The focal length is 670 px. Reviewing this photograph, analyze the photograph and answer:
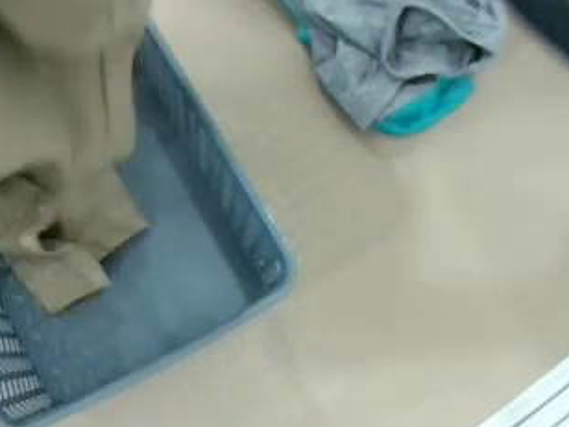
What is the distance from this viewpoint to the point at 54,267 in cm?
49.1

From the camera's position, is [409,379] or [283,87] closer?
[409,379]

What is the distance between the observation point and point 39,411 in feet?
1.513

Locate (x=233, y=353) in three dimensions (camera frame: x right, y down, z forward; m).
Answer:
(-0.040, 0.114, 0.535)

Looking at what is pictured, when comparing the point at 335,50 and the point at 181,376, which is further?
the point at 335,50

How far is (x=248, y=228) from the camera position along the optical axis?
1.585ft

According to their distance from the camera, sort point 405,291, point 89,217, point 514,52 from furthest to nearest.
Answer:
point 514,52
point 405,291
point 89,217

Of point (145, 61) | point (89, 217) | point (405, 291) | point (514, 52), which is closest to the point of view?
point (89, 217)

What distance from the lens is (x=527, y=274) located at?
1.871 feet

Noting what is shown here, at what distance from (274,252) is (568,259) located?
295 millimetres

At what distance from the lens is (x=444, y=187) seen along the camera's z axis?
578 millimetres

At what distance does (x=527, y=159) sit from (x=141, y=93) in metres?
0.352

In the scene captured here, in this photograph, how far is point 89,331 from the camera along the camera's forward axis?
0.523 metres

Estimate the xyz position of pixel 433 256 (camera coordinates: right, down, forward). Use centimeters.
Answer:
(12.8, 3.6, 56.6)

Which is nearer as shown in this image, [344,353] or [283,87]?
[344,353]

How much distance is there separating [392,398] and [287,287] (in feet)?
0.589

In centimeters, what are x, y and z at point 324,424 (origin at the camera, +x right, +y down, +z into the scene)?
(3.5, 17.1, 53.0)

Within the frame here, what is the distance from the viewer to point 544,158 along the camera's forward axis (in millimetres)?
593

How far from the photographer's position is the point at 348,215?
1.858 ft

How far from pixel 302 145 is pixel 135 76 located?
0.156m

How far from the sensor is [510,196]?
58.3cm

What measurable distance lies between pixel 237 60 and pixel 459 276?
10.62 inches
